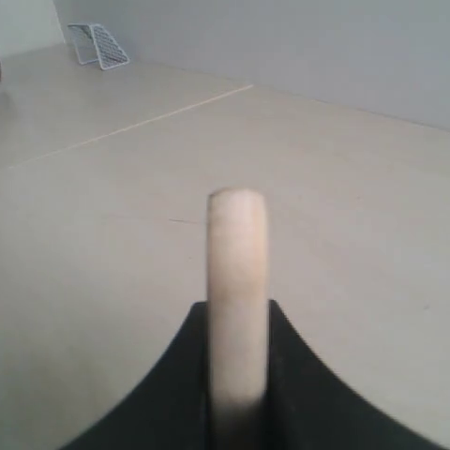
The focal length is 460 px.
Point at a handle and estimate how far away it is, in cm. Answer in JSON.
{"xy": [238, 241], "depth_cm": 8.1}
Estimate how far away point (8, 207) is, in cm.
60.9
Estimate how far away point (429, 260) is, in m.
0.387
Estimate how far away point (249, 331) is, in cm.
8.3
